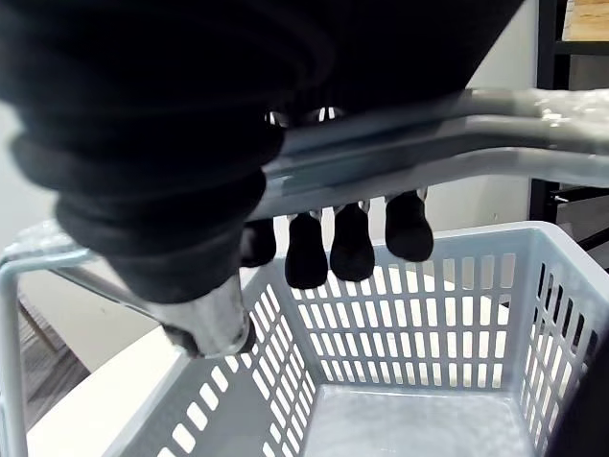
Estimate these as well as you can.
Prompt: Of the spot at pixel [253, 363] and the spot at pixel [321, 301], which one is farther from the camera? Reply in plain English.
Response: The spot at pixel [321, 301] is the farther one.

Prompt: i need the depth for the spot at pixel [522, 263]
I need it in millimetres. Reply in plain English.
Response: The depth is 231mm.

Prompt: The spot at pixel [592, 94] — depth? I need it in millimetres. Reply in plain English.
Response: 73mm from the camera.

